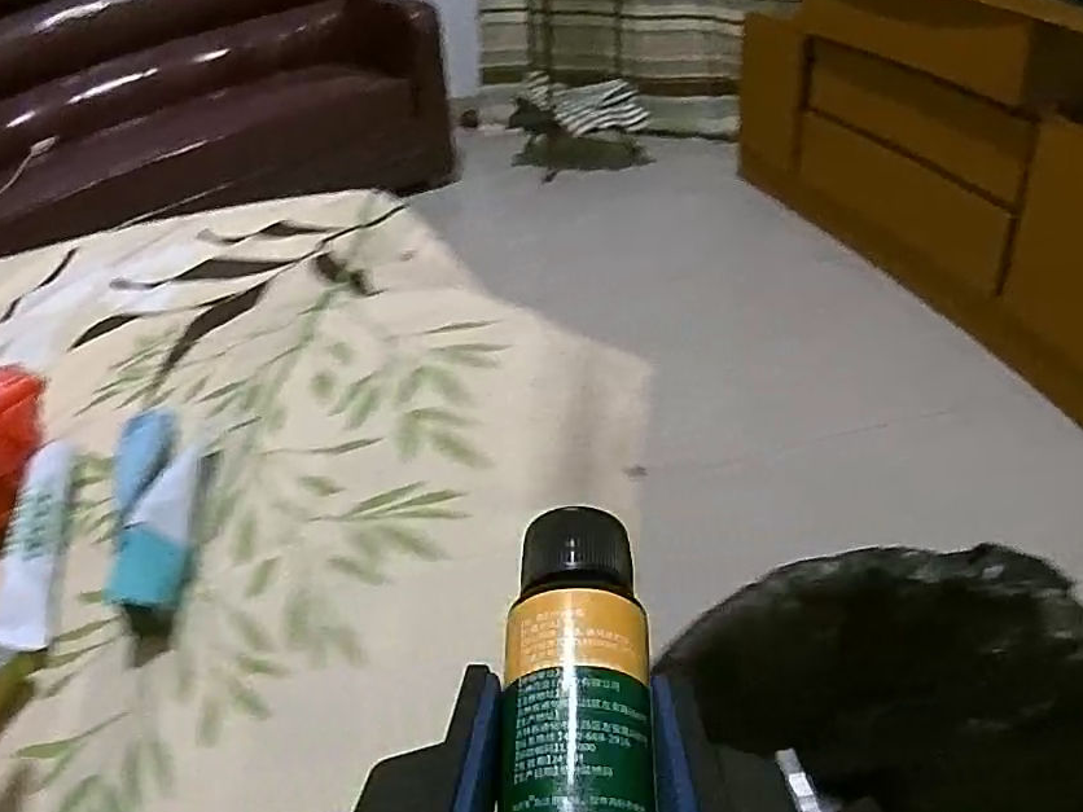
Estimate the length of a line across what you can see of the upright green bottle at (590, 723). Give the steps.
Real size ≈ 2.0 cm
Opposite edges: (503, 720), (653, 726)
Size in pixels = √((653 − 503)² + (726 − 720)²) = 150 px
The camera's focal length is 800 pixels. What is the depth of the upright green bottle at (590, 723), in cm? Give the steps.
Distance from the camera = focal length × real size / size in pixels = 800 × 2.0 / 150 = 10.7 cm
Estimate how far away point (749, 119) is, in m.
1.901
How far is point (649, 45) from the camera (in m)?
2.128
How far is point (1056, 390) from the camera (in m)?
1.243
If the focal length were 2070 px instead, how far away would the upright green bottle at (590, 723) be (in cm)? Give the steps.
Distance from the camera = focal length × real size / size in pixels = 2070 × 2.0 / 150 = 27.6 cm
